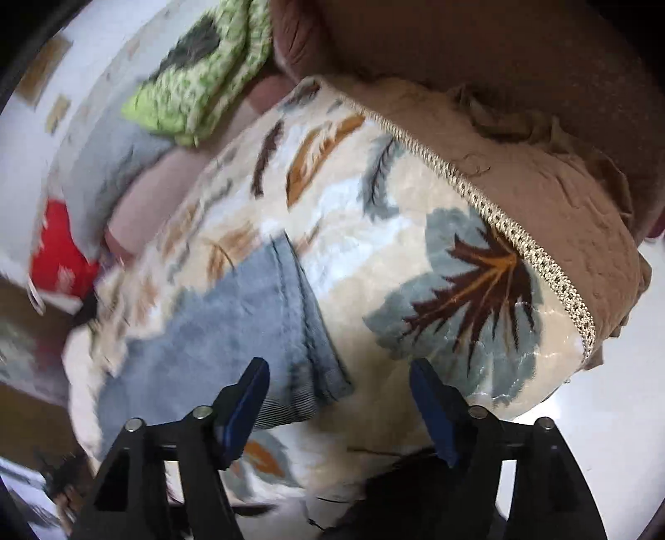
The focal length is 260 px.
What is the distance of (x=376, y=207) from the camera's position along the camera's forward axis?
22.2cm

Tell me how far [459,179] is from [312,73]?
565mm

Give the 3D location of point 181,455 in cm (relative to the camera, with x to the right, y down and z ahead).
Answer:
(-4.3, 4.5, 5.0)

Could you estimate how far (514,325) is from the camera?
138mm

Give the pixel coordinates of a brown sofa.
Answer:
(498, 62)

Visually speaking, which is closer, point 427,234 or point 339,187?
point 427,234

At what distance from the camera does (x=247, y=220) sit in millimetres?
327

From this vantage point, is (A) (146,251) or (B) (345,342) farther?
(A) (146,251)

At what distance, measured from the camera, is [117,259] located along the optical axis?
69.2 cm

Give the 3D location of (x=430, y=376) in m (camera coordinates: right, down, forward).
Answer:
(0.038, 0.034, 0.093)

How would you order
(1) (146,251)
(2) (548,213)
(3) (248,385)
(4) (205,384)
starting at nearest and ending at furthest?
(3) (248,385) < (2) (548,213) < (4) (205,384) < (1) (146,251)

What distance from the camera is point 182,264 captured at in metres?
0.393

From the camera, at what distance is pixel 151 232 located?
2.140ft

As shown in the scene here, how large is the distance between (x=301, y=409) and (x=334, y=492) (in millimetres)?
77

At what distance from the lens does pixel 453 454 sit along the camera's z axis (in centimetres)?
6.1

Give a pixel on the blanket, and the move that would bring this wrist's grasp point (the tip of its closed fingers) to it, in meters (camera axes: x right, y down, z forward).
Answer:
[374,232], offset (0.032, -0.088, 0.084)

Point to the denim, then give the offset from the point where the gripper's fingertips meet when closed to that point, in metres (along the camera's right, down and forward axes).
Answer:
(233,332), offset (-0.106, 0.005, 0.116)

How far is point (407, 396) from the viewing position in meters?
0.157

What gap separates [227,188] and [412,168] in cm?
34.2

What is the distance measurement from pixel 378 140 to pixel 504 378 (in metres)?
0.270
